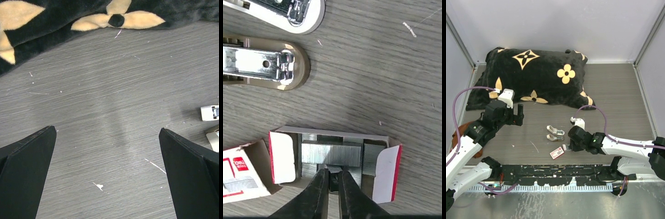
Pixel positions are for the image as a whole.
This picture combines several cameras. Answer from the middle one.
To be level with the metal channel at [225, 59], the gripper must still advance two inches.
